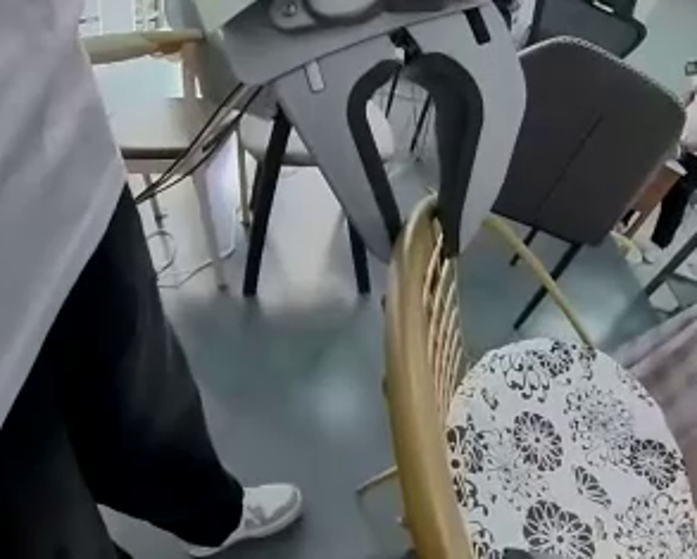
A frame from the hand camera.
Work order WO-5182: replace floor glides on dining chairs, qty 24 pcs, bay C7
the flowered cushion located at (567, 457) or the spot at pixel (303, 224) nearer to camera The flowered cushion located at (567, 457).
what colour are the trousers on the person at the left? Black
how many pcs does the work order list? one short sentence The work order lists 24 pcs.
Camera-to-spot at pixel (495, 260) range? 134.4 cm.
How far into the scene is the spot at pixel (260, 517), counting from the camera? 63.3 cm.
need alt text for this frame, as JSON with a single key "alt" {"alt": "Tilted indoor view of several chairs on a grey floor, with a person standing at the left edge"}
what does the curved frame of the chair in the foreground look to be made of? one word Wood
